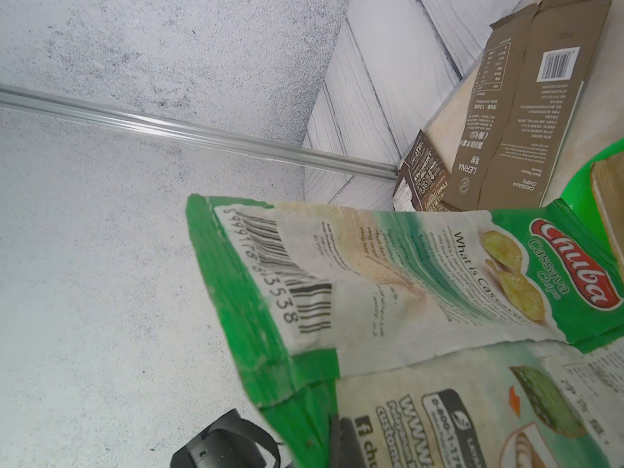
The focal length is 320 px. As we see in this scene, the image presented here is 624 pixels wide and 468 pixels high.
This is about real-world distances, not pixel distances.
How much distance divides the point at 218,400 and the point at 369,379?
52.6 centimetres

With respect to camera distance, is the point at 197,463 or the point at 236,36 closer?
the point at 197,463

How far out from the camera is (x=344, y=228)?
5.79 inches

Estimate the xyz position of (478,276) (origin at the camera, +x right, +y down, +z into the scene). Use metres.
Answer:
(0.088, 0.021, 0.163)

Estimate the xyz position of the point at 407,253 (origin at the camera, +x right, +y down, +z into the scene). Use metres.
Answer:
(0.048, 0.009, 0.157)

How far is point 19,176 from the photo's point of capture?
610mm

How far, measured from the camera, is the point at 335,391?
96 millimetres

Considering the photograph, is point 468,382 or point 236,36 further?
point 236,36

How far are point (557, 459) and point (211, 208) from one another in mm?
146

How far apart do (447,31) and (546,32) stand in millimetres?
185

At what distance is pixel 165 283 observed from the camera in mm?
604

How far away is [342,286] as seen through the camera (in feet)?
0.39

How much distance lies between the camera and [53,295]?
1.809 feet

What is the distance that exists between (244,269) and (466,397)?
0.09 metres

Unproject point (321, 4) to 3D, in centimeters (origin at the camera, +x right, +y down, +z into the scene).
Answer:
(1.7, -34.6, 52.9)

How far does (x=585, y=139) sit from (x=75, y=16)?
76.5 centimetres

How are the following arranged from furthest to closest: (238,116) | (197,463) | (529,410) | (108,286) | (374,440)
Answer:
(238,116) → (108,286) → (197,463) → (529,410) → (374,440)

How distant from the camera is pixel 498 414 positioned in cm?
10.5

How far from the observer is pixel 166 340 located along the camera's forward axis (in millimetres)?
564

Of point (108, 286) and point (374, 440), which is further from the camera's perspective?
point (108, 286)

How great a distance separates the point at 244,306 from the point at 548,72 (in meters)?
0.47

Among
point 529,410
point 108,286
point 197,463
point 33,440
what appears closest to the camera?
point 529,410

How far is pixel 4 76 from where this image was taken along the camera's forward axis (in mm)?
649
